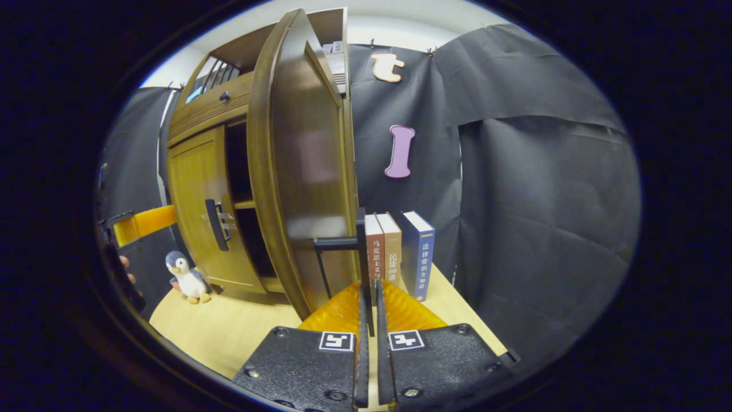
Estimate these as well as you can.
<question>Say the depth of pixel [422, 126]. Answer in centimetres. Just the number.</question>
<answer>89.0</answer>
<question>Which is more close to camera, pixel [496, 217] or pixel [369, 77]?</question>
<answer>pixel [496, 217]</answer>
<question>Report the depth value at pixel [267, 309]. Answer in centimetres. Just the number.</question>
<answer>45.6</answer>
<question>What is the depth value of pixel [522, 244] (centimetres)? Just the number.</question>
<answer>45.8</answer>
<question>Of pixel [352, 176] and pixel [362, 323], which has the smaller depth?</question>
<answer>pixel [362, 323]</answer>
<question>Find the distance between pixel [362, 323] and pixel [522, 244]. Answer in centimetres. Just the number.</question>
<answer>66.6</answer>
